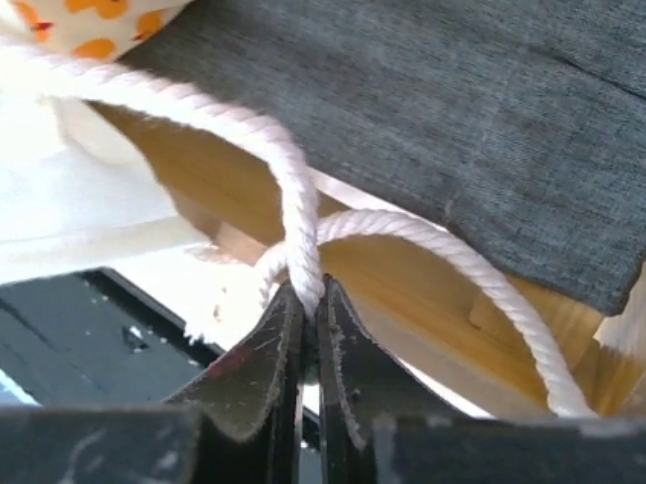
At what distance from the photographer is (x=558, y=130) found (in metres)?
0.14

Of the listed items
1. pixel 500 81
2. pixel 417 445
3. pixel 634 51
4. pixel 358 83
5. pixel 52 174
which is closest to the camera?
pixel 417 445

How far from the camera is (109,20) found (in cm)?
15.0

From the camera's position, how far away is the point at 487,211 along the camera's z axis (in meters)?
0.16

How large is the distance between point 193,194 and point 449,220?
76 mm

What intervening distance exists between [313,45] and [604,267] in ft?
0.34

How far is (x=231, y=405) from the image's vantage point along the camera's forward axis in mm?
78

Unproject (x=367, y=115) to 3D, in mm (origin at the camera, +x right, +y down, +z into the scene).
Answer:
(13, -37, 175)

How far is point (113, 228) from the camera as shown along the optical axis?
0.12 m

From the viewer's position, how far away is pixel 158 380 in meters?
0.36

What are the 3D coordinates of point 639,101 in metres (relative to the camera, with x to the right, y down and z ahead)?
(0.071, -0.032, 0.131)

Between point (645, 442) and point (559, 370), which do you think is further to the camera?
point (559, 370)

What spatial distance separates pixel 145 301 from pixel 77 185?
0.25 meters

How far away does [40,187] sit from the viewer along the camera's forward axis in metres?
0.11

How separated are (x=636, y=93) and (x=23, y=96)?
125mm

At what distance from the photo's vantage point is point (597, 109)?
137 mm

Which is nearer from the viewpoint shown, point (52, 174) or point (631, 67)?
point (52, 174)

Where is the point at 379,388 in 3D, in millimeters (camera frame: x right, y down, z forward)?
(8, 21, 85)

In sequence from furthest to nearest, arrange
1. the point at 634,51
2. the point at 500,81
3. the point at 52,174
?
the point at 500,81
the point at 634,51
the point at 52,174

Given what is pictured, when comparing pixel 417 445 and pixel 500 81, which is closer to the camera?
pixel 417 445

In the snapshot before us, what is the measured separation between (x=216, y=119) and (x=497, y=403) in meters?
0.10

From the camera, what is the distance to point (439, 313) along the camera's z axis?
168mm
